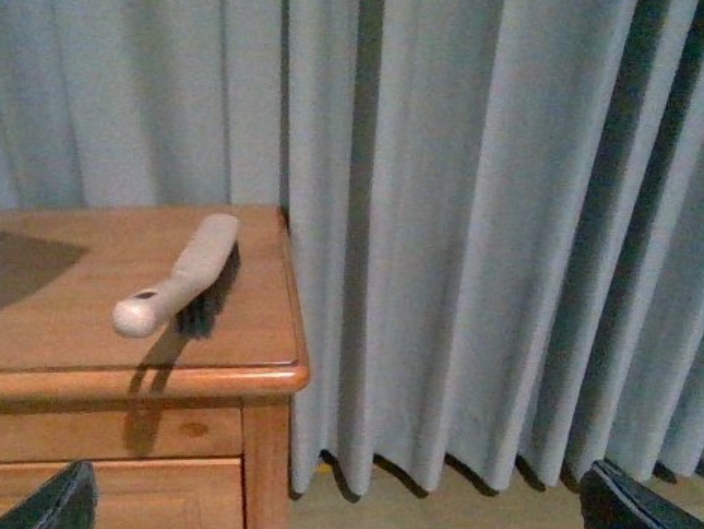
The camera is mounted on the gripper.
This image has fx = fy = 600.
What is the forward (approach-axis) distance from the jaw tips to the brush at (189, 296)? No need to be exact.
That'd be 32cm.

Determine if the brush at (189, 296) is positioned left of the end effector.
Yes

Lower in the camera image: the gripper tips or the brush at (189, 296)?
The gripper tips are lower in the camera image.

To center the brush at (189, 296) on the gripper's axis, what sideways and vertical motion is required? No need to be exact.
It's 8cm left and 11cm down in the gripper's frame.

